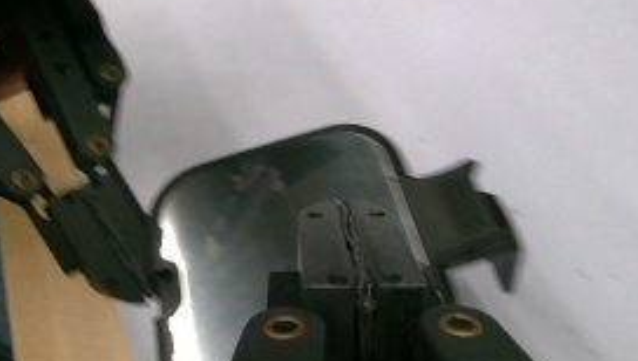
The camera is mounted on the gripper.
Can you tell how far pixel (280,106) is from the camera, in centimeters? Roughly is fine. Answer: It's 27 centimeters away.
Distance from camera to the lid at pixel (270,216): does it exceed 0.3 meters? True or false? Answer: False
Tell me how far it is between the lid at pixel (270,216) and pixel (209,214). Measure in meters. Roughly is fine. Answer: Roughly 0.02 meters in a straight line.
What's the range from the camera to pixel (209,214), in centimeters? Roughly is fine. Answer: Estimated at 15 centimeters.
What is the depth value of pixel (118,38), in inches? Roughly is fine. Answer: Around 12 inches.
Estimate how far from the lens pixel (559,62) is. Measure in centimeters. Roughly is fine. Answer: 26 centimeters.
